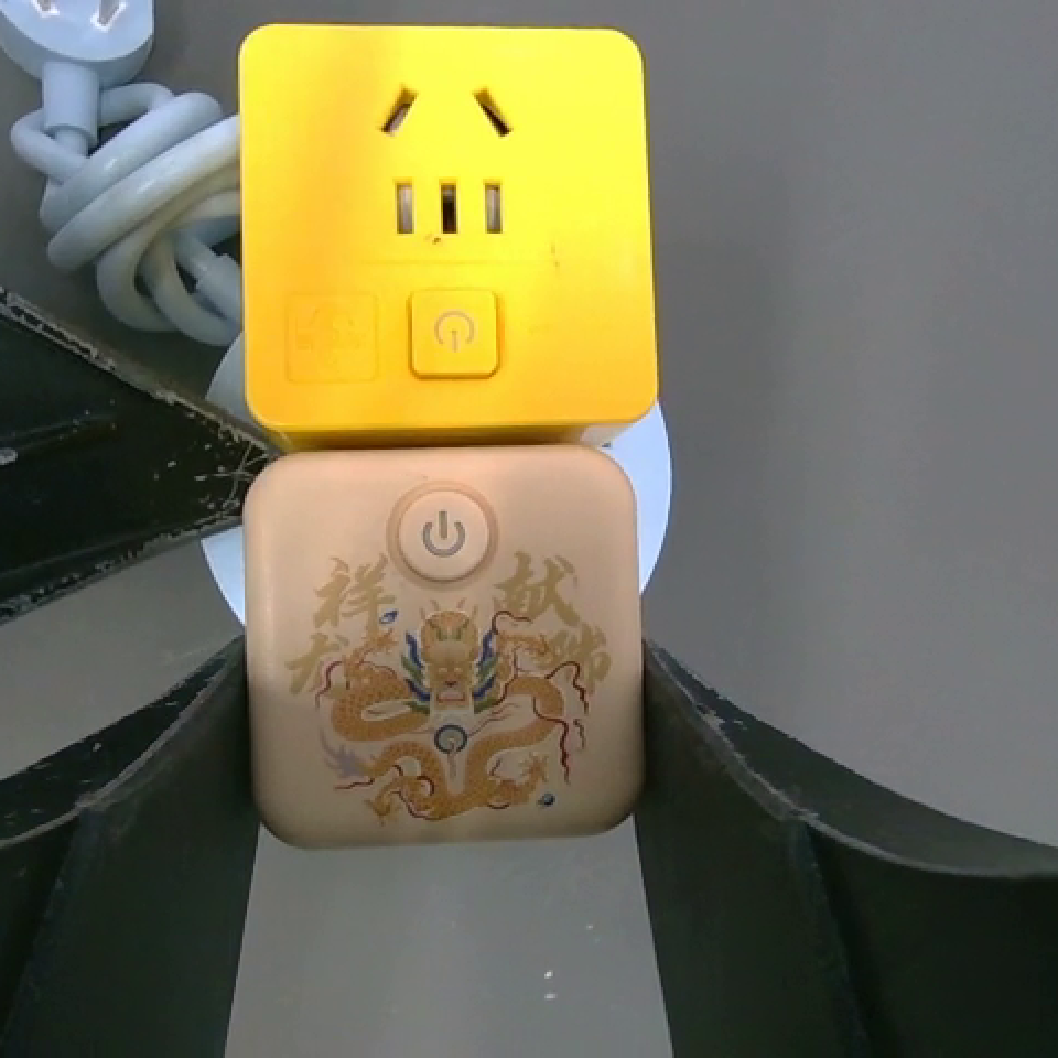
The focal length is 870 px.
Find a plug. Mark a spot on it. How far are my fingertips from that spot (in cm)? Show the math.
Where the fingertips would meet: pixel (452, 653), depth: about 14.9 cm
Plug: pixel (446, 177), depth: about 11.9 cm
Ahead = object depth - fingertip depth = 11.9 - 14.9 = -3.0 cm
Right of the fingertips: about 0.0 cm
Down from the fingertips: about -7.0 cm
Total distance = sqrt(ahead^2 + right^2 + down^2) = sqrt((-3.0)^2 + 0.0^2 + (-7.0)^2) = 7.6 cm
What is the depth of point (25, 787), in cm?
8.3
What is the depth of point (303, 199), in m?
0.118
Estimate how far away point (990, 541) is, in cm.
22.2
